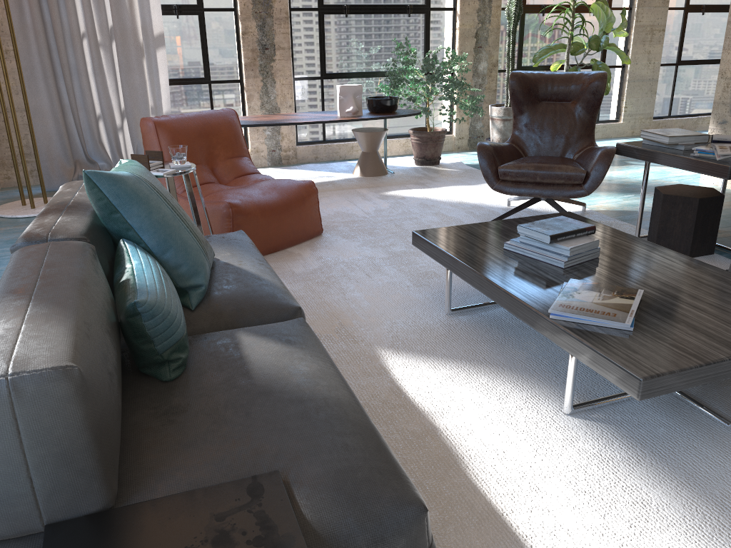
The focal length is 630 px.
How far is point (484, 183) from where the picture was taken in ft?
17.4

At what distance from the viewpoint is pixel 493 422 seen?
6.72 ft

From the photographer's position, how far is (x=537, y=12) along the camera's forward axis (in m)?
6.81

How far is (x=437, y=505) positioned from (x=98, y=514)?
2.94 feet

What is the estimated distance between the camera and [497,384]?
2260 mm

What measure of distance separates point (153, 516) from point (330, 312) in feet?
5.86

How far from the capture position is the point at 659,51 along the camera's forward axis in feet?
24.5

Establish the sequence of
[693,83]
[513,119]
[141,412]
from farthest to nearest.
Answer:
[693,83], [513,119], [141,412]

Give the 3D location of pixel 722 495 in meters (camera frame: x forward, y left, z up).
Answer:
(1.71, -0.97, -0.60)

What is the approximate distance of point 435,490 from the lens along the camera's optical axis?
1756 mm

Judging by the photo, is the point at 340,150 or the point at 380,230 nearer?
the point at 380,230

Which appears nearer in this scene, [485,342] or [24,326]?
[24,326]

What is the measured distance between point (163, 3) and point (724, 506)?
5.61 m

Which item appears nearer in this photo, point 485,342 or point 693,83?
point 485,342

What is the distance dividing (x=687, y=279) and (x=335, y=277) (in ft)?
5.45

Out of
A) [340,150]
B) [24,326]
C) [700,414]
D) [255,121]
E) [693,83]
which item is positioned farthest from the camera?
[693,83]

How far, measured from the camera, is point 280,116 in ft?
18.3

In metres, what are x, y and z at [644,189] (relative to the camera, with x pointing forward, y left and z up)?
(3.72, -1.64, 0.50)

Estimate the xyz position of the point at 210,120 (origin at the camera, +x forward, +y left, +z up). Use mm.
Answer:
(3985, 973, 968)

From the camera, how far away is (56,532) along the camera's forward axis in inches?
43.2

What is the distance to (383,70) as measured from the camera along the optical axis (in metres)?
6.44

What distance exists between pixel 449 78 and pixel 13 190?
154 inches

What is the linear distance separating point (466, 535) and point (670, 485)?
0.62 meters
